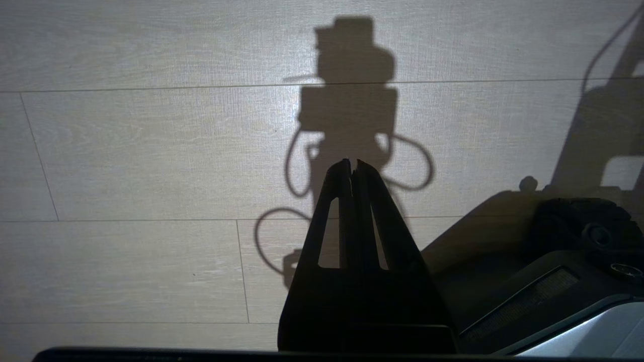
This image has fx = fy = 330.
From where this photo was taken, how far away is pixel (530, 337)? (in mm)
About 279 mm from the camera.

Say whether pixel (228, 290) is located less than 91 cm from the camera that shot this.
yes

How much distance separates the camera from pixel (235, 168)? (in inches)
About 18.9 in.

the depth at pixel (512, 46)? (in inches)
Close to 16.7 in.

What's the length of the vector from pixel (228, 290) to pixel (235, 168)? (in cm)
Looks like 21.6 cm.

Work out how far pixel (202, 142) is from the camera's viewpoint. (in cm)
About 47.0 cm from the camera.

